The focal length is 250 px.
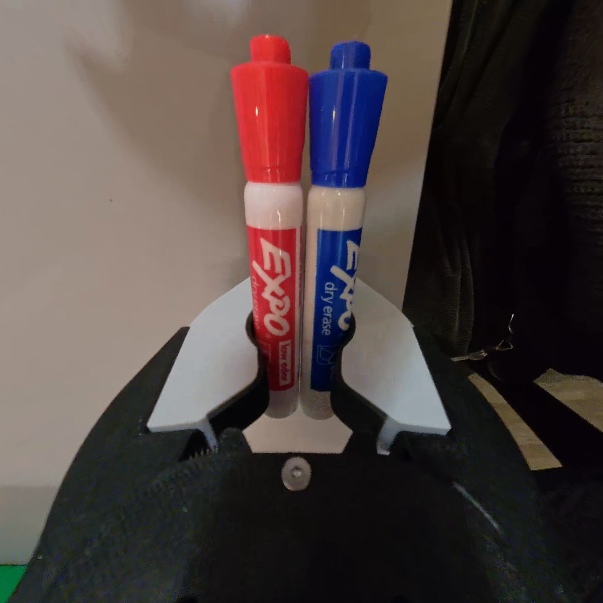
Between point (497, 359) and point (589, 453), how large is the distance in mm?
100

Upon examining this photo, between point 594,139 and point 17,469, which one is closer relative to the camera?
point 594,139

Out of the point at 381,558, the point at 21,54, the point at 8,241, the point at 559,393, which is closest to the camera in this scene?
the point at 381,558

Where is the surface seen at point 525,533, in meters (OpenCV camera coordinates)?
(0.040, 0.042, 0.046)

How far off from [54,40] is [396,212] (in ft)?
0.590

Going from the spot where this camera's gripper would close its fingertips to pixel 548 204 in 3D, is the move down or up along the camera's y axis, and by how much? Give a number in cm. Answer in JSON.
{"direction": "up", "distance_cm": 5.8}

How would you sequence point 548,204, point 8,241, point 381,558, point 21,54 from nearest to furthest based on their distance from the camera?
point 381,558
point 21,54
point 8,241
point 548,204

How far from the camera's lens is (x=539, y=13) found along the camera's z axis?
169 millimetres

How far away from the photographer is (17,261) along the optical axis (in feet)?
0.452

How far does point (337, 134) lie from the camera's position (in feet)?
0.201

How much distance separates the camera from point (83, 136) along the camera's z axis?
0.404ft

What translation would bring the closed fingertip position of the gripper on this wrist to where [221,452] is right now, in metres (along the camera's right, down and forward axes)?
(-0.016, 0.043, -0.088)

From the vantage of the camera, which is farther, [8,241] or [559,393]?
[559,393]

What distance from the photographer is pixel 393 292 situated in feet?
0.544

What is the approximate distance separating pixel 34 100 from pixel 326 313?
0.545 feet

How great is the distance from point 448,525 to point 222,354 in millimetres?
68

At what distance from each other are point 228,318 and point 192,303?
0.069 m

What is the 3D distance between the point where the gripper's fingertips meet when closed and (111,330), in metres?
0.119

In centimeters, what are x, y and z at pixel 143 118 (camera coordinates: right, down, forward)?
(-7.7, -8.9, 12.3)

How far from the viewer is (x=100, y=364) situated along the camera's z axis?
162 millimetres

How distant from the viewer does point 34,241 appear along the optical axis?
136 millimetres

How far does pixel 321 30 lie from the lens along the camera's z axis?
11.9cm

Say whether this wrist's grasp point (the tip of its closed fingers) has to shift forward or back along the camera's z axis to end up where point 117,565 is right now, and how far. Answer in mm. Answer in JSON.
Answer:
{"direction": "back", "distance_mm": 105}

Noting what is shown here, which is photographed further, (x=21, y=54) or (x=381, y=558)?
(x=21, y=54)

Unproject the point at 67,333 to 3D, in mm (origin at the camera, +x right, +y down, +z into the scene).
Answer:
(-142, 19, 153)

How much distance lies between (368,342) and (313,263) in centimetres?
3.3

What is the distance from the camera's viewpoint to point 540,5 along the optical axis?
168 mm
